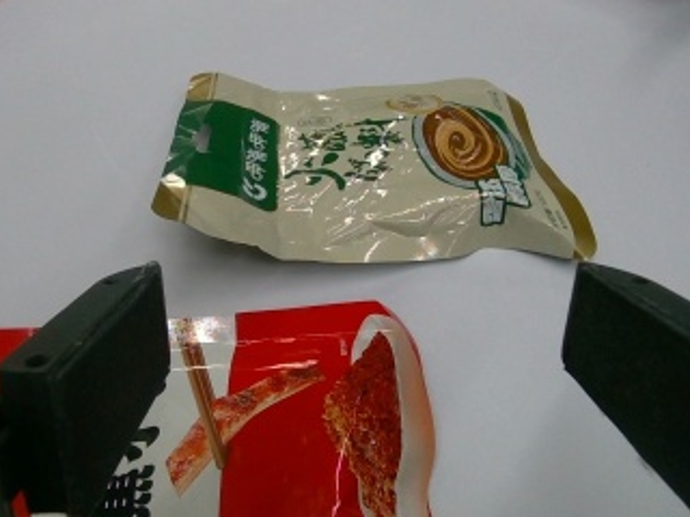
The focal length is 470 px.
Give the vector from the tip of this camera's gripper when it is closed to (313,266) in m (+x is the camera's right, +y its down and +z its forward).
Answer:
(-0.015, -0.004, 0.079)

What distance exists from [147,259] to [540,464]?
0.533 ft

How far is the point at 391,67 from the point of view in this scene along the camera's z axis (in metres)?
0.284

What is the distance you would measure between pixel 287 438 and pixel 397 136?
0.149 m

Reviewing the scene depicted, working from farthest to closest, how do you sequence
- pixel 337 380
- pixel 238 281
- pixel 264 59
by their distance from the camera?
1. pixel 264 59
2. pixel 238 281
3. pixel 337 380

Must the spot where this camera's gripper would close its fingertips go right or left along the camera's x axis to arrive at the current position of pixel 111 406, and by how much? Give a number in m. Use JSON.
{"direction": "left", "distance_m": 0.039}

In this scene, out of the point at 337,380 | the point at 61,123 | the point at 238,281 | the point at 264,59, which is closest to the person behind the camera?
the point at 337,380

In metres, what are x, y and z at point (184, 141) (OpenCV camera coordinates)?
(-0.072, -0.052, 0.204)

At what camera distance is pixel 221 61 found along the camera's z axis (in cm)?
28.1

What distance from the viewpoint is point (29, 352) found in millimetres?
61

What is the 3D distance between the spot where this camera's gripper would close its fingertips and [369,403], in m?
0.046

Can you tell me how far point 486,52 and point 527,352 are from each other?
207mm

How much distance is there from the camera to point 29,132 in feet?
0.768

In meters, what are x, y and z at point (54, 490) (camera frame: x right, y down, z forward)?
(-0.039, 0.031, 0.060)

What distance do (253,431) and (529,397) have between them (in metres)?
0.095

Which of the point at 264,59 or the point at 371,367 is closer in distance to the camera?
the point at 371,367

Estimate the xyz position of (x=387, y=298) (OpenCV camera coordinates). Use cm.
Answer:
(1.6, 1.6, 18.6)

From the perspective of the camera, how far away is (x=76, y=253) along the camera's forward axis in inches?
7.48

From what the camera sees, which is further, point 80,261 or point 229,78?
point 229,78

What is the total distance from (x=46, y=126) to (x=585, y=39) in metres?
0.332

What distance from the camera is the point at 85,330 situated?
0.067 meters

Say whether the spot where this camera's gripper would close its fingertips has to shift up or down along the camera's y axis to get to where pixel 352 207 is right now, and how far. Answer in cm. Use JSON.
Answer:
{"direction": "up", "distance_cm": 2.9}

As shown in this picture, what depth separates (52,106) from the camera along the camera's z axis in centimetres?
24.8

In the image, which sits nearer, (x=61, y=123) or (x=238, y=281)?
(x=238, y=281)

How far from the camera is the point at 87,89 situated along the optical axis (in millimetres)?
259

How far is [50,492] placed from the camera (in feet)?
0.197

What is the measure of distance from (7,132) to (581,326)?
275 mm
